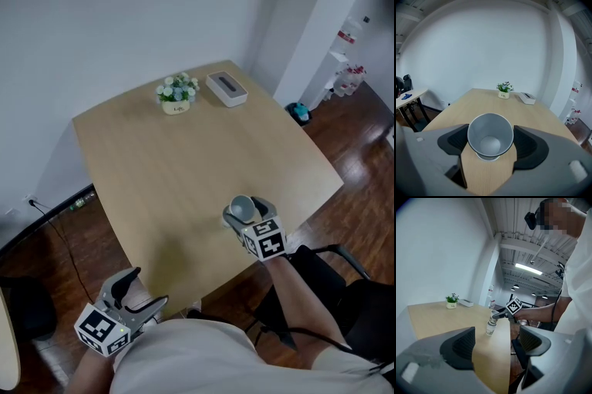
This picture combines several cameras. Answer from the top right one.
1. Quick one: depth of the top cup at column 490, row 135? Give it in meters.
Roughly 0.105 m from the viewpoint.
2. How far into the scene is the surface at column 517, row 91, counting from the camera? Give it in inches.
I'd estimate 35.2 in.
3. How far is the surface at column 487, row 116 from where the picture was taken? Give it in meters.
It's about 0.098 m away.
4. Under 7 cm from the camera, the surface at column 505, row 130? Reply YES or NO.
NO
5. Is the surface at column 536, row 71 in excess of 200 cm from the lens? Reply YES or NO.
NO
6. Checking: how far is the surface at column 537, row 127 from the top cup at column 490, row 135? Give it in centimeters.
Estimated: 36.3 cm.
